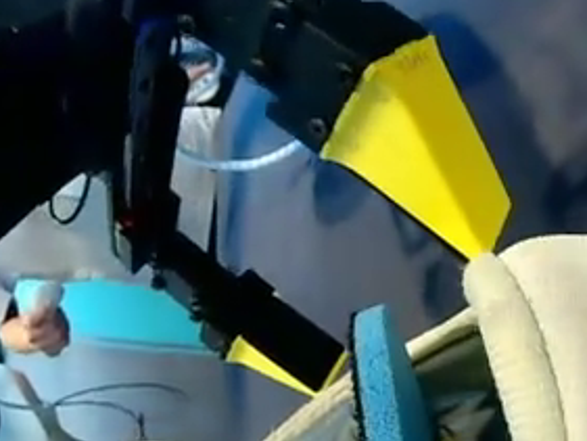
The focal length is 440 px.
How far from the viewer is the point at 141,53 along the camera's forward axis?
4.07 inches

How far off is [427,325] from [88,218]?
2.452ft

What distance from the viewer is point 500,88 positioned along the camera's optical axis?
20.9cm

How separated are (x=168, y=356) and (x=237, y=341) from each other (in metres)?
2.460

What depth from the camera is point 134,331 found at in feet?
7.675

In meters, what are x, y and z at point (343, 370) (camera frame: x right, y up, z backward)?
(0.016, -0.051, -0.143)

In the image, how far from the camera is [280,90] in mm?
74

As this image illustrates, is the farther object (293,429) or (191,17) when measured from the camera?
(293,429)

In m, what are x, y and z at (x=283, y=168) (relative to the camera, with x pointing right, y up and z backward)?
(-0.013, 0.058, -0.489)

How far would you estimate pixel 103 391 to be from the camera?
2.033m

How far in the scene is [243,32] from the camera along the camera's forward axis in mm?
76

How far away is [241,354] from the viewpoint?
5.77 inches

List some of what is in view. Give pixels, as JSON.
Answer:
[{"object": "insole", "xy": [391, 398]}]

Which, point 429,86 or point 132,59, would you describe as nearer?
point 429,86

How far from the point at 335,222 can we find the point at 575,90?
215 millimetres

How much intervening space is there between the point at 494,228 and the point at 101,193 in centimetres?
84.4

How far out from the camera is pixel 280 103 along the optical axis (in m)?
0.075

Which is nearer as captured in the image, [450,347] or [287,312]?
[450,347]
